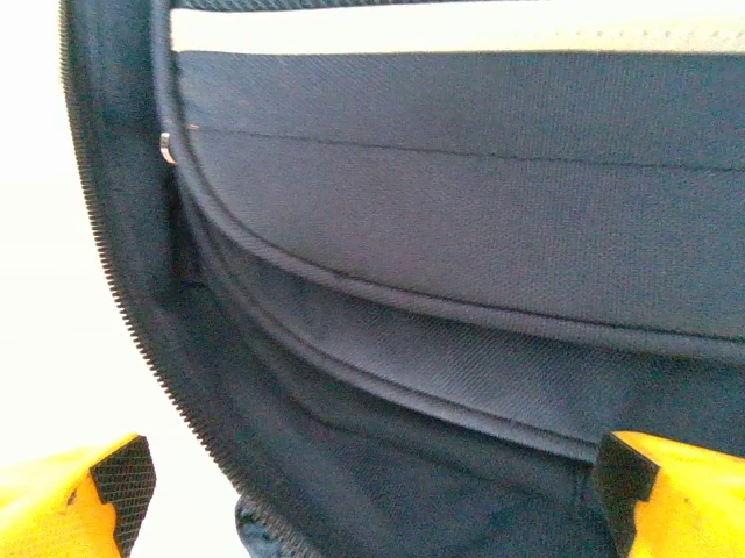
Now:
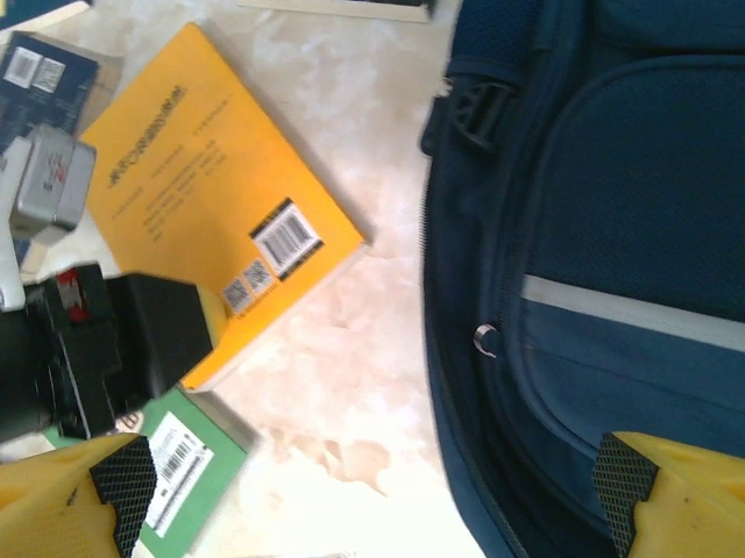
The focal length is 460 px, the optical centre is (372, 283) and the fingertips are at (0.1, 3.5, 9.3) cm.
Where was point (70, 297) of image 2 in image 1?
out of view
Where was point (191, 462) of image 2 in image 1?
out of view
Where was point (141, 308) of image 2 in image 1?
out of view
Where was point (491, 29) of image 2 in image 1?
out of view
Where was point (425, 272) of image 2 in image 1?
[69, 56]
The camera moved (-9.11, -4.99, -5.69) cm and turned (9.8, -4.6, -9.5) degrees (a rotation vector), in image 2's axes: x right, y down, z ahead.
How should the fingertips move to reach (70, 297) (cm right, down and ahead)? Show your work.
In image 1: out of view, so can't triangulate
Depth: about 17.2 cm
Right of the camera: about -11.5 cm
Down from the camera: about 0.5 cm
From the fingertips = (right, down, depth) - fingertips = (-11.5, 0.5, 17.2) - (0.1, 3.5, 9.3) = (-11.6, -3.0, 7.9) cm
Would closing now pinch that exact spot? no
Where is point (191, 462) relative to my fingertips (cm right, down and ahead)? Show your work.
In image 1: out of view, so can't triangulate
Depth: about 28.1 cm
Right of the camera: about -11.2 cm
Down from the camera: about 11.0 cm
From the fingertips = (right, down, depth) - fingertips = (-11.2, 11.0, 28.1) - (0.1, 3.5, 9.3) = (-11.3, 7.5, 18.8) cm
Would closing now pinch that exact spot? no
